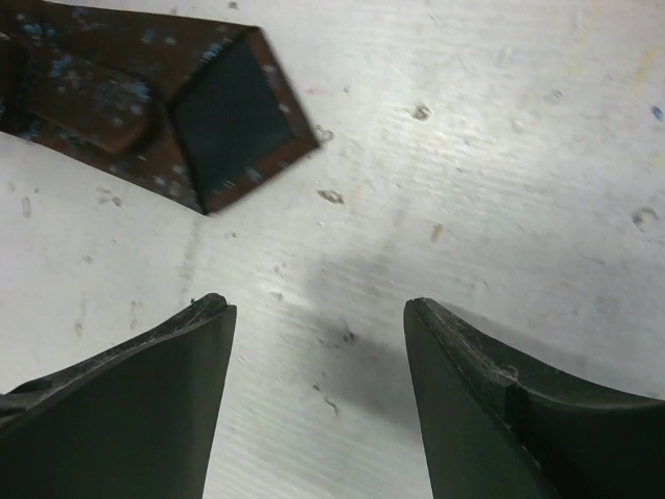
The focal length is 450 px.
depth of the spot at (411, 330): 14.1cm.
viewer distance to the spot at (527, 315): 15.1cm.
viewer distance to the spot at (25, 48): 21.1cm.
less depth (the spot at (314, 473) vs the spot at (80, 236)): The spot at (314, 473).
camera-to-spot at (608, 266) distance: 14.2cm.
measured depth of the spot at (458, 405): 9.3cm.
